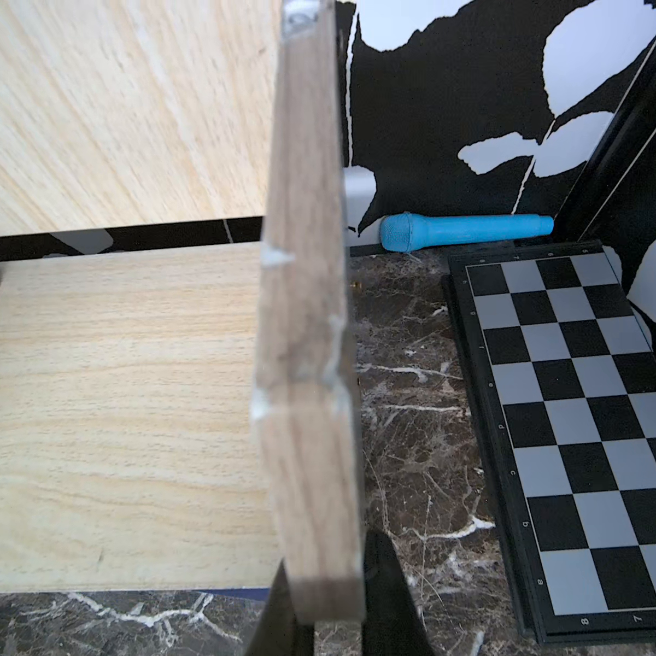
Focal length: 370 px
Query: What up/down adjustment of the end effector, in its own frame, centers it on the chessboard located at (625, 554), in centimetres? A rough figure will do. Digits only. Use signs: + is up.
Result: -19
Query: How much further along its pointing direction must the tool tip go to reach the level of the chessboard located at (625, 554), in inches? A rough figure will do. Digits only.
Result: 5
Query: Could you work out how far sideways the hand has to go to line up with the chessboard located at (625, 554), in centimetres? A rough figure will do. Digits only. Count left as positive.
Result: -24
